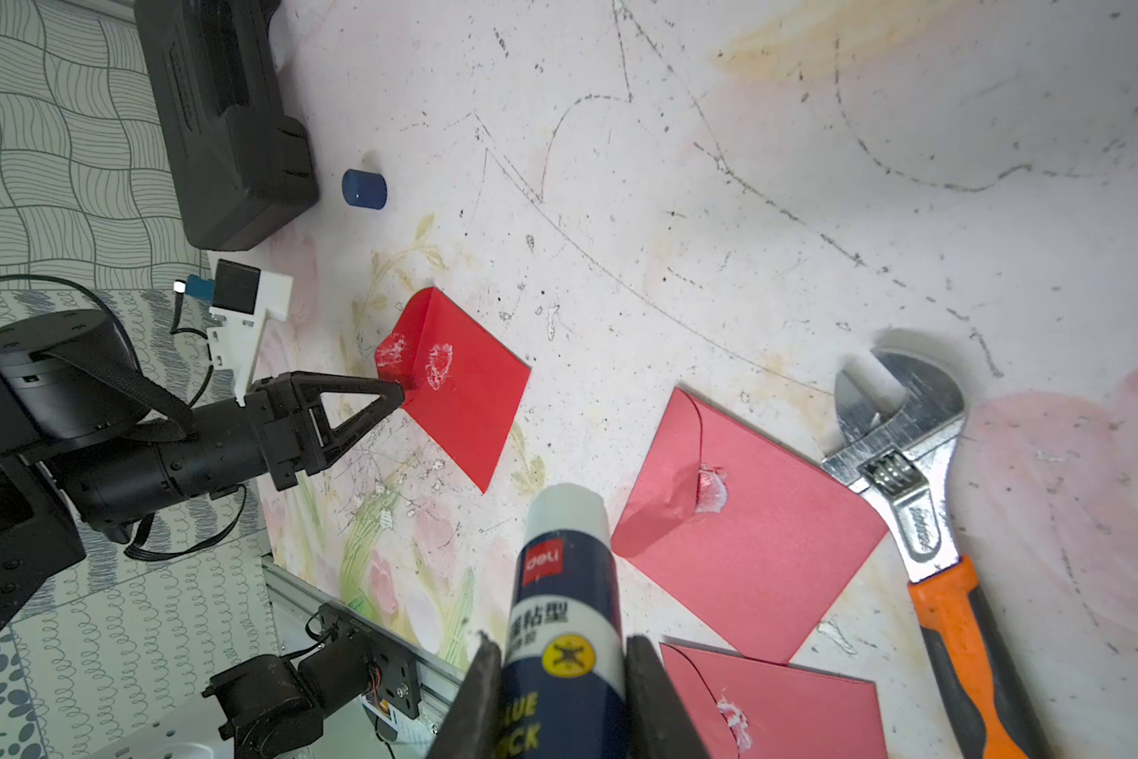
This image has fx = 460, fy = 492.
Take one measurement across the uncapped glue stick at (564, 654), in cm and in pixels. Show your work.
Physical span: about 2.2 cm
Edge pixels: (505, 652), (624, 658)
Span in the image = sqrt((624 - 505)^2 + (658 - 652)^2) = 119 px
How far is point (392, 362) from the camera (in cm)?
38.8
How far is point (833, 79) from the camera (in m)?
0.184
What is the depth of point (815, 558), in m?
0.220
